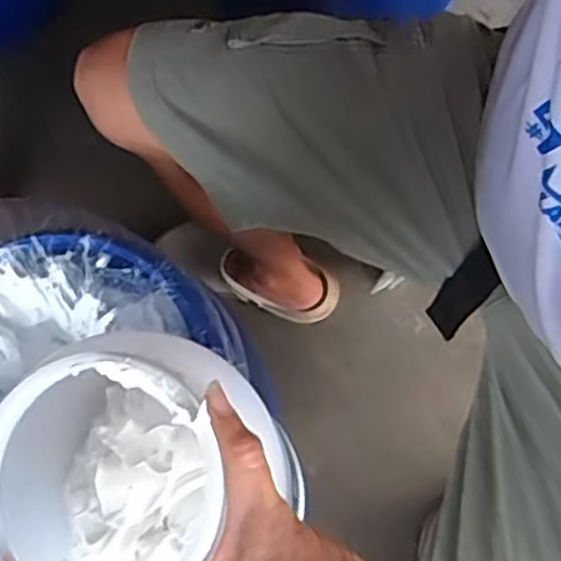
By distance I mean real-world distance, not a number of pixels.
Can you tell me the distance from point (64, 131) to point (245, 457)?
0.94 meters

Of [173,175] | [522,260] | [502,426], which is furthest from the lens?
[173,175]

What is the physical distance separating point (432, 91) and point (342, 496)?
23.85 inches

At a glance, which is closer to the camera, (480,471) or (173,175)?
(480,471)

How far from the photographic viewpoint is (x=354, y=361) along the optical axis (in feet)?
3.55

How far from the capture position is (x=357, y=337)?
1.09m

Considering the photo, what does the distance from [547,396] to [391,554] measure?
53.0 centimetres

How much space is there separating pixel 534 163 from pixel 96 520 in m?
0.33

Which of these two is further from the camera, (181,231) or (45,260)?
(181,231)

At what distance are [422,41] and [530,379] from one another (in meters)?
0.27

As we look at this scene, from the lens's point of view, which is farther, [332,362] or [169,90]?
[332,362]

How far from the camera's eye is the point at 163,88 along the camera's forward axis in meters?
0.60

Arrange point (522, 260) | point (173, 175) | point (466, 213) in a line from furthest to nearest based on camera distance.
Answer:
1. point (173, 175)
2. point (466, 213)
3. point (522, 260)

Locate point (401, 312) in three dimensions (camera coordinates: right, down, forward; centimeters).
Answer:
(17.6, 4.6, 109.3)

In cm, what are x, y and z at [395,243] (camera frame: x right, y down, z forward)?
(9.5, -3.2, 61.8)

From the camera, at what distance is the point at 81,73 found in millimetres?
627

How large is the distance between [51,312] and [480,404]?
1.235 feet

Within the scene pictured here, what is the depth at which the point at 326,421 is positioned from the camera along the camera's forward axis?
3.470 ft

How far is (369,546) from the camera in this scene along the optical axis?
993mm

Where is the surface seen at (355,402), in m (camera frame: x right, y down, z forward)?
(0.105, 0.170, 1.064)

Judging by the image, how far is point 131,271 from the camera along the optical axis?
612 mm

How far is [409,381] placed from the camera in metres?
1.07

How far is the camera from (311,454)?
3.412ft
